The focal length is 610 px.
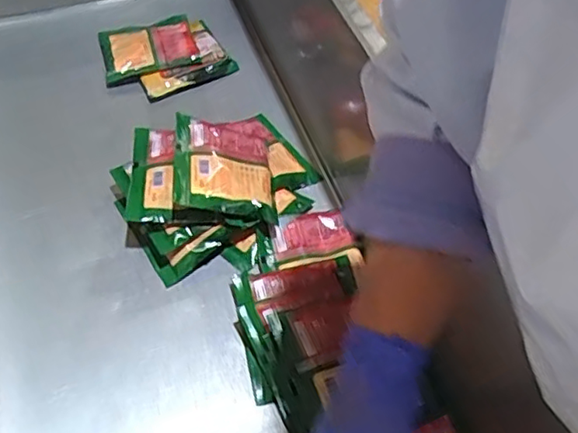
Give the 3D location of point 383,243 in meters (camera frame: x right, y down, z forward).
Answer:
(0.056, 0.016, 0.380)

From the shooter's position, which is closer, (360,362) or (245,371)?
(360,362)

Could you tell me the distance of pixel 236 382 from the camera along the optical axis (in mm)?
658

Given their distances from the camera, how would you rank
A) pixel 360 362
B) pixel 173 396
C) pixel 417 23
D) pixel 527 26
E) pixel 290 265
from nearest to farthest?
pixel 527 26, pixel 417 23, pixel 360 362, pixel 173 396, pixel 290 265

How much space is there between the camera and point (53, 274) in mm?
703

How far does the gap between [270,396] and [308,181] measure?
0.291 m

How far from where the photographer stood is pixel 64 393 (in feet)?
2.058

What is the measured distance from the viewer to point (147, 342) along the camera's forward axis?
669mm

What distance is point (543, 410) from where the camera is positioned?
1.963ft

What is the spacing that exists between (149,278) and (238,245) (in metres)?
0.115

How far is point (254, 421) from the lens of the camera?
635mm

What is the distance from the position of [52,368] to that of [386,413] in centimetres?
42.7

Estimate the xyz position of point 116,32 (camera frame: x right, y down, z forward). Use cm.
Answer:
(-28.4, -30.4, 97.5)

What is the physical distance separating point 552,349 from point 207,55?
0.772m

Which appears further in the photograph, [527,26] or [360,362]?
[360,362]

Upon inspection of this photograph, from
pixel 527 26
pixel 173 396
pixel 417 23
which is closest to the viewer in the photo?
pixel 527 26

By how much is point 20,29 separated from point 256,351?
653mm

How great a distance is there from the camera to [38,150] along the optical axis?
815mm

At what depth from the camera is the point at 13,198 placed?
30.14 inches

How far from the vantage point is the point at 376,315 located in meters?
0.372

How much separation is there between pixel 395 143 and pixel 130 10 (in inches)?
29.83

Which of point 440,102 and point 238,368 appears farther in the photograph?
point 238,368

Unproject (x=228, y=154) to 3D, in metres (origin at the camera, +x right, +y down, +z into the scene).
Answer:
(-0.077, -0.077, 0.750)
